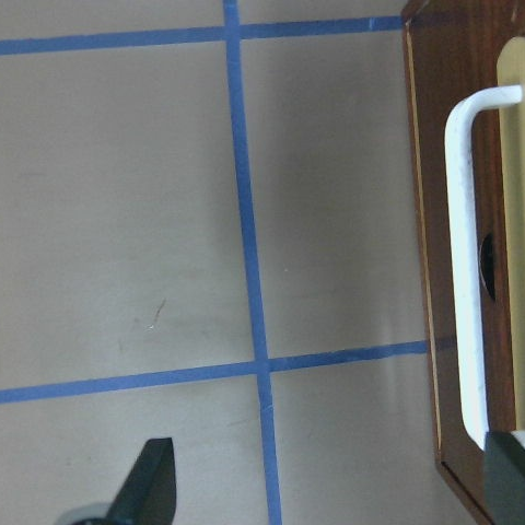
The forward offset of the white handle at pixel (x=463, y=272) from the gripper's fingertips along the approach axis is 3in.
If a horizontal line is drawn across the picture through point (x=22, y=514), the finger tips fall above it.
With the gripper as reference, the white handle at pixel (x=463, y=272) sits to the right.
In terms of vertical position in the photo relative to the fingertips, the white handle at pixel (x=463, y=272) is further up.
